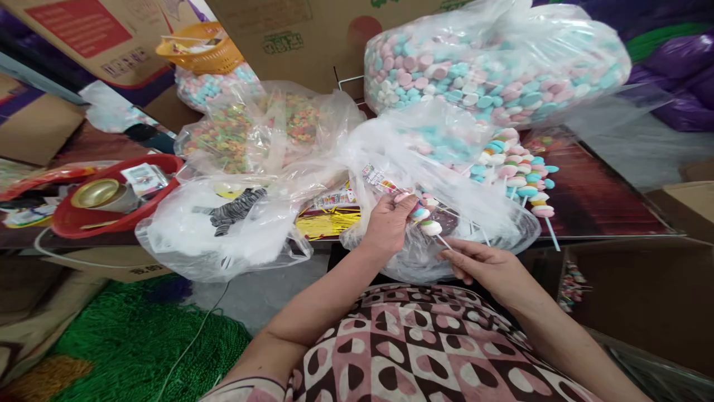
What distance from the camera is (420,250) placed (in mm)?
303

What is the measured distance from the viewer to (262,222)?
334 millimetres

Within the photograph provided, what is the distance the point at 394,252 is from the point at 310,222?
0.199m

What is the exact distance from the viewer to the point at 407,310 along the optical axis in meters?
0.239

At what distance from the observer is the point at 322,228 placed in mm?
358

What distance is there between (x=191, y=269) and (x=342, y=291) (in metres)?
0.277

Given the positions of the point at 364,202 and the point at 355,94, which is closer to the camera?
the point at 364,202

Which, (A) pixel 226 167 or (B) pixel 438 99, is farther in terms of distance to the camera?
(A) pixel 226 167

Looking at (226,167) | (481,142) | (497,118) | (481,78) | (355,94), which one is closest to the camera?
(481,142)

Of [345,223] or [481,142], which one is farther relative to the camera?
[345,223]

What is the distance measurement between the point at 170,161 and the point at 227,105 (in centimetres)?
31.2

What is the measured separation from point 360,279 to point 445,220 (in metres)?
0.214

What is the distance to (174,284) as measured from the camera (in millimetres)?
1007

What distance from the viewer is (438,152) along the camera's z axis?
34.5cm

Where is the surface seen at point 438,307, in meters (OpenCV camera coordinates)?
(0.117, 0.198, 0.245)

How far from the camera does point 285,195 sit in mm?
351

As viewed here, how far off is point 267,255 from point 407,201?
0.283 metres

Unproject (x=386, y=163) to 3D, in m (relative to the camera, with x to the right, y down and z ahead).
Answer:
(0.061, -0.097, 0.336)

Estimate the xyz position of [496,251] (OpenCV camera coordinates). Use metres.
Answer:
(0.181, 0.086, 0.223)

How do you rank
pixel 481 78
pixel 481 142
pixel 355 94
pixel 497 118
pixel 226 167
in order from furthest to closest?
pixel 355 94 > pixel 226 167 > pixel 497 118 > pixel 481 78 > pixel 481 142

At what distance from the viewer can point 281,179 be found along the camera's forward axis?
349mm

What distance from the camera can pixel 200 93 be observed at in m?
0.528

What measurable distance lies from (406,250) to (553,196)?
1.077 feet
